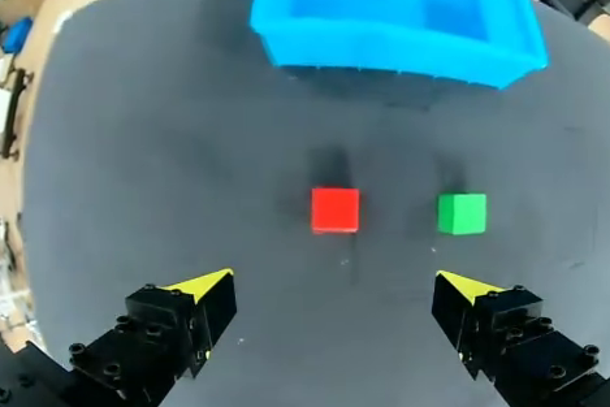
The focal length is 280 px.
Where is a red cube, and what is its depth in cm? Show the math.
Position in the image: (336, 206)
Endpoints: (312, 210), (358, 210)
Apparent span = 358 - 312 = 46 px
True span ~ 3.1 cm
Depth = focal length * true span / apparent span = 280 * 3.1 / 46 = 18.9 cm
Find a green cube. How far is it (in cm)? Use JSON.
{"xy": [462, 212], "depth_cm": 18.9}
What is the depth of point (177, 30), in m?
0.221
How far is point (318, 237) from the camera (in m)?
0.212
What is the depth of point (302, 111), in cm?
21.9
